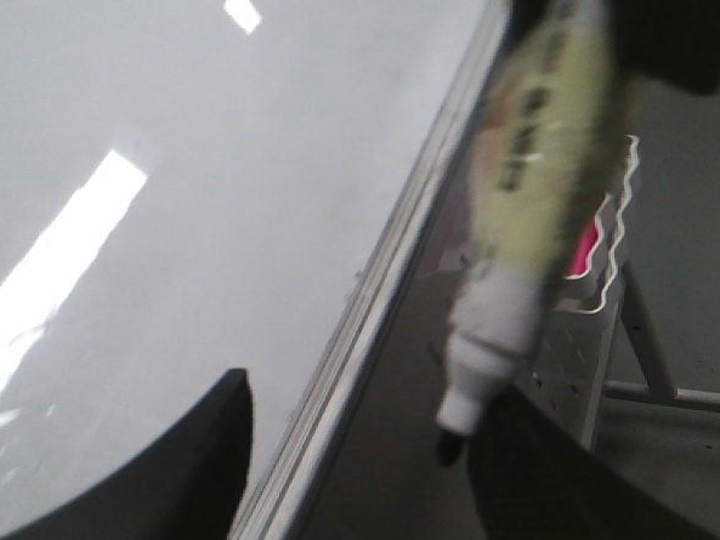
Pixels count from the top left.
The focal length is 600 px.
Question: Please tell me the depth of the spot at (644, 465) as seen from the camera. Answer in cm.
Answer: ~103.0 centimeters.

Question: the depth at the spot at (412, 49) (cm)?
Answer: ~36.9 centimeters.

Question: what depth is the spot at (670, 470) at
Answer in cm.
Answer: ~100.6 centimeters.

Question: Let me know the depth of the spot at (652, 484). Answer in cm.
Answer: ~100.3 centimeters.

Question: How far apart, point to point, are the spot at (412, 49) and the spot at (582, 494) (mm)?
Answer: ~338 millimeters.

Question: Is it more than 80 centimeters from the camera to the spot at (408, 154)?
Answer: No.

